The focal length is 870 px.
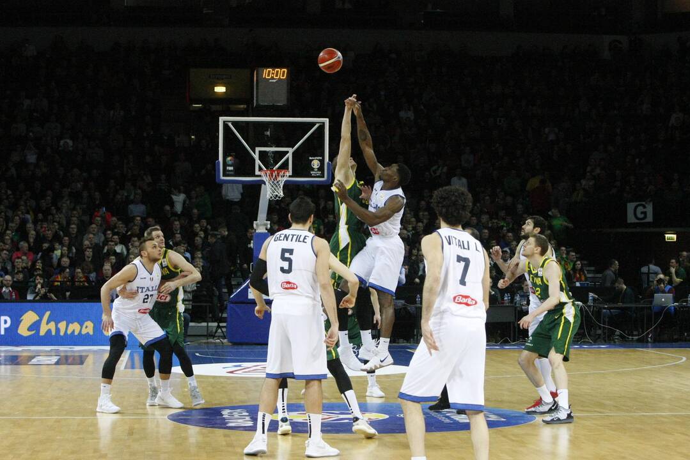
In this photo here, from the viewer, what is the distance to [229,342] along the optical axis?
1692 cm

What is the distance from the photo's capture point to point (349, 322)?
10180 millimetres

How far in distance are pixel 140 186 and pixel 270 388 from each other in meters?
15.1

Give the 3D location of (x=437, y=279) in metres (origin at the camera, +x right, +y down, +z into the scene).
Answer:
(0.60, 0.33, 5.74)

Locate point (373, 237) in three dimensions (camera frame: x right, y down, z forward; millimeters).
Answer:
(302, 79, 9375)

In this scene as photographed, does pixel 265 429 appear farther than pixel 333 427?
No

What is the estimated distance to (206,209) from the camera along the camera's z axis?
2109cm

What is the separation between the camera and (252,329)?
1664cm

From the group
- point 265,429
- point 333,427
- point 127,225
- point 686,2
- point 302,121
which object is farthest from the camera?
point 686,2

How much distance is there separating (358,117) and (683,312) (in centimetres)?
1335

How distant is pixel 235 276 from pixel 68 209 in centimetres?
418

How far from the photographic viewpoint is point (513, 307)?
58.4ft

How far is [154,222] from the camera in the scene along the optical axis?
19422 millimetres

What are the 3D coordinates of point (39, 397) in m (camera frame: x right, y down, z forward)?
(-3.60, 1.98, 10.33)

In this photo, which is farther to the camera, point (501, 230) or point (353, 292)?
point (501, 230)

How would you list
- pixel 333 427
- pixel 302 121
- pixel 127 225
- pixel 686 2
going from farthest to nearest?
pixel 686 2 → pixel 127 225 → pixel 302 121 → pixel 333 427

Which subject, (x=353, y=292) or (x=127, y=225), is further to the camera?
(x=127, y=225)

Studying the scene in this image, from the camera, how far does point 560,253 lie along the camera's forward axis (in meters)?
19.9

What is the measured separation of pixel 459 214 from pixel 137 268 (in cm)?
444

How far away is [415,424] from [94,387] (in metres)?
6.75

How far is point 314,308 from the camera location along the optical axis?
7.13 meters

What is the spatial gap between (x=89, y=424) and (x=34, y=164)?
48.9 ft

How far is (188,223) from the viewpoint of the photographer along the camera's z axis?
68.1 feet
